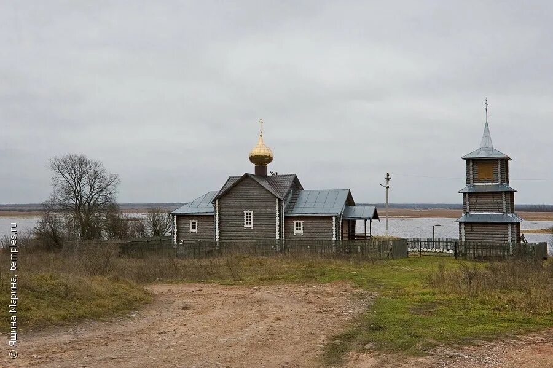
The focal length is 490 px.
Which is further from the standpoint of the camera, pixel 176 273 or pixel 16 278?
pixel 176 273

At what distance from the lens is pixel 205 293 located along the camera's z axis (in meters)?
15.4

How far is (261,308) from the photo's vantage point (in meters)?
12.6

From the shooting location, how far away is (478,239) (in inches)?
1268

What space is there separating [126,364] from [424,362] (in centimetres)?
473

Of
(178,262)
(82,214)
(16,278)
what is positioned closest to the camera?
(16,278)

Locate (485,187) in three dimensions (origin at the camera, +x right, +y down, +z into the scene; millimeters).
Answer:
(13820, 203, 32406)

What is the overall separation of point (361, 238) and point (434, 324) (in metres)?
24.5

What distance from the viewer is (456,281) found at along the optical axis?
15164 mm

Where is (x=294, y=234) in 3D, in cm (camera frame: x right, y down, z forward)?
(116, 338, 3247)

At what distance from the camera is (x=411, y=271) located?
70.9ft

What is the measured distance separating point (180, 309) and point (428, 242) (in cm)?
2475

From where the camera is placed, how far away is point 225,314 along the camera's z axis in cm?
1186

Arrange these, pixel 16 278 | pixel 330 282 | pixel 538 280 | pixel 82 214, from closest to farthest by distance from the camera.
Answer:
pixel 16 278, pixel 538 280, pixel 330 282, pixel 82 214

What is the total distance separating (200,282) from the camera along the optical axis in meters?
18.1

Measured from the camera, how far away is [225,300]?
545 inches

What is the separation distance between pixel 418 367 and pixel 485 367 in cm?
103

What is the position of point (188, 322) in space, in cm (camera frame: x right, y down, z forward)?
(-198, 312, 1102)

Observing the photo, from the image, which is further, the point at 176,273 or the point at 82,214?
the point at 82,214

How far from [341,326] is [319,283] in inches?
265

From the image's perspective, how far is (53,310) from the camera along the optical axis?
10680mm

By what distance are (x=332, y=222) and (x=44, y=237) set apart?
23312 mm

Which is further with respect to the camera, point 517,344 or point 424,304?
point 424,304
